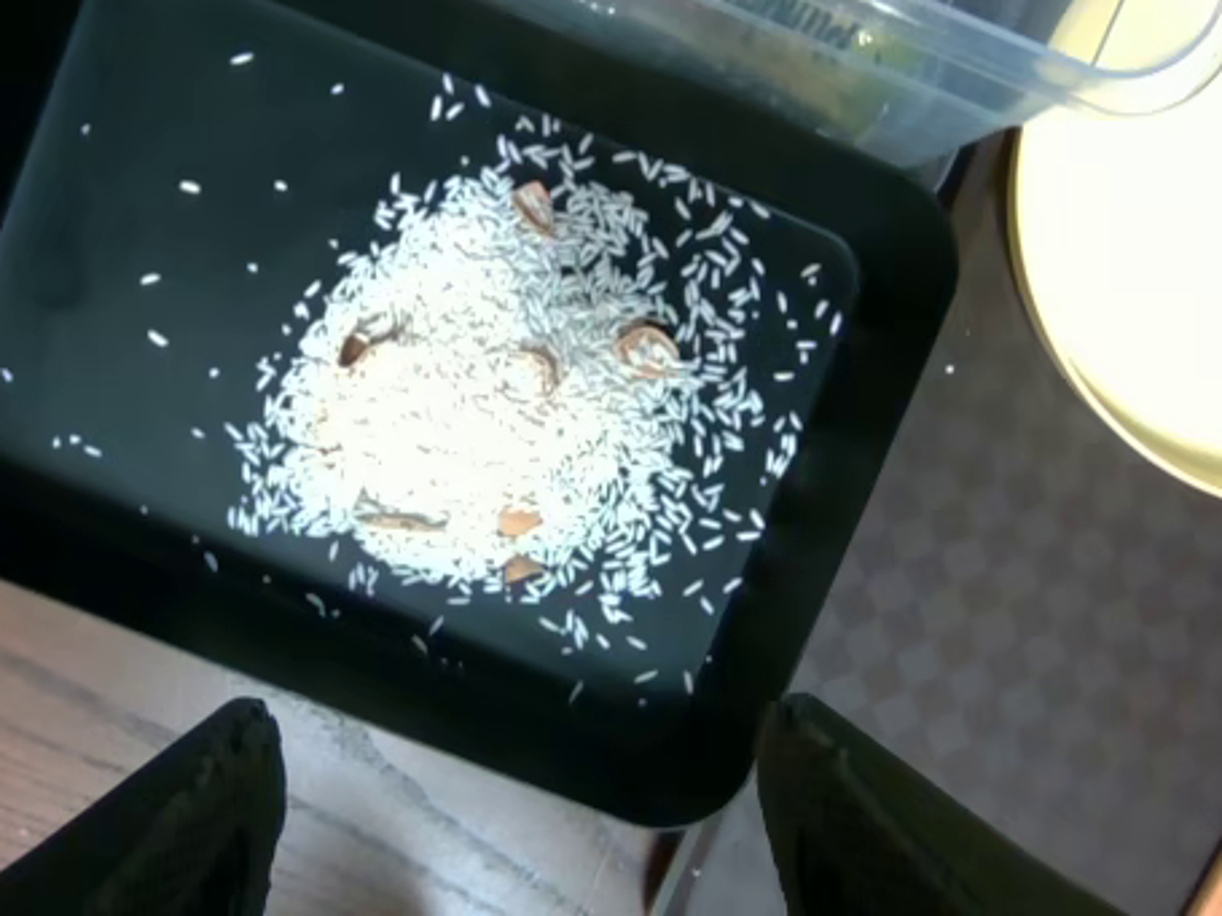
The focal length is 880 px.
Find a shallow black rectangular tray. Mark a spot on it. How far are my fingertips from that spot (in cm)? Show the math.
Where the fingertips would meet: at (505, 743), depth ≈ 9.5 cm
Shallow black rectangular tray: at (38, 525), depth ≈ 26.2 cm
Ahead = object depth − fingertip depth = 26.2 − 9.5 = 16.7 cm
Right of the fingertips ≈ -14.3 cm
Down from the fingertips ≈ -0.6 cm
Total distance = √(ahead² + right² + down²) = √(16.7² + (-14.3)² + (-0.6)²) = 22.0 cm
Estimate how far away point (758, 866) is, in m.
0.273
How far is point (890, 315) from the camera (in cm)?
25.0
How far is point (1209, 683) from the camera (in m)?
0.271
